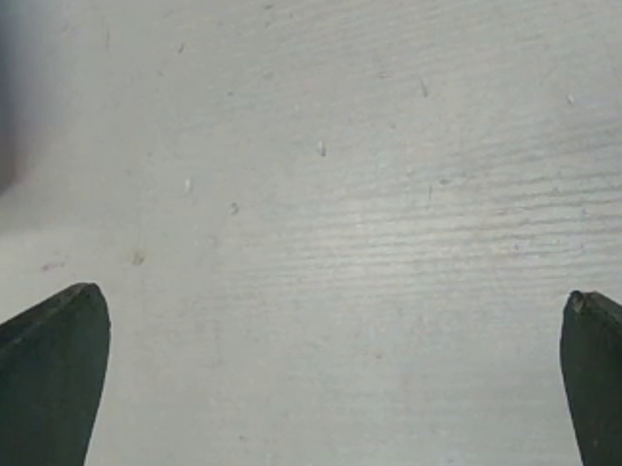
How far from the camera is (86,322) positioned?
0.140 metres

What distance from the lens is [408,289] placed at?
0.855 feet

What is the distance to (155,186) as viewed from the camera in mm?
309

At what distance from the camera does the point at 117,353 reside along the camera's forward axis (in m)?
0.310

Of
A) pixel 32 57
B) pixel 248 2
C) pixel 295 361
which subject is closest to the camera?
pixel 295 361

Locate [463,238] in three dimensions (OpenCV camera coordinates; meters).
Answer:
(0.046, 0.002, 0.254)

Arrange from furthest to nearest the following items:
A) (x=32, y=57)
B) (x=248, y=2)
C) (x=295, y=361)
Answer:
1. (x=32, y=57)
2. (x=248, y=2)
3. (x=295, y=361)

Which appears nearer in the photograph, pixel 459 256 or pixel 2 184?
pixel 459 256

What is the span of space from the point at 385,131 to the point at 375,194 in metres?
0.020

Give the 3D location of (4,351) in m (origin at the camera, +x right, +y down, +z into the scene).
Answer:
(-0.039, 0.015, 0.110)

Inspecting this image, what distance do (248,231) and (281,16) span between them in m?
0.075

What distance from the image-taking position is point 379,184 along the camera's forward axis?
10.55 inches

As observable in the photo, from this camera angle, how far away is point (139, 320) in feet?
1.007

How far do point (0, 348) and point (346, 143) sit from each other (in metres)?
0.176

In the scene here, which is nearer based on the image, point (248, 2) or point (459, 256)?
point (459, 256)

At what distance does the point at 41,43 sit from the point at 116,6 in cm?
3.9

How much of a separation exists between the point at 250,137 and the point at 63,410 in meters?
0.175

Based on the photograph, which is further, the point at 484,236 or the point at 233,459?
the point at 233,459

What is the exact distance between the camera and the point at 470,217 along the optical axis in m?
0.253

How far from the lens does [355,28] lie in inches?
10.89

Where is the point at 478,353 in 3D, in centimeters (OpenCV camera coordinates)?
(5.0, 3.5, 24.8)

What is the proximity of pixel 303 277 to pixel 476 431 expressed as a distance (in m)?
0.074

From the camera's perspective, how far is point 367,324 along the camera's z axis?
26.6 centimetres
